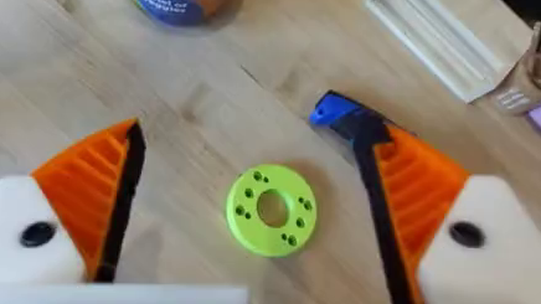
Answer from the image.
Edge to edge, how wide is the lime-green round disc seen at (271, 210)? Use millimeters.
88 mm
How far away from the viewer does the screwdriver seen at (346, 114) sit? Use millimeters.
475 mm
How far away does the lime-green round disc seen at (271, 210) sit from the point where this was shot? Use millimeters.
447 mm
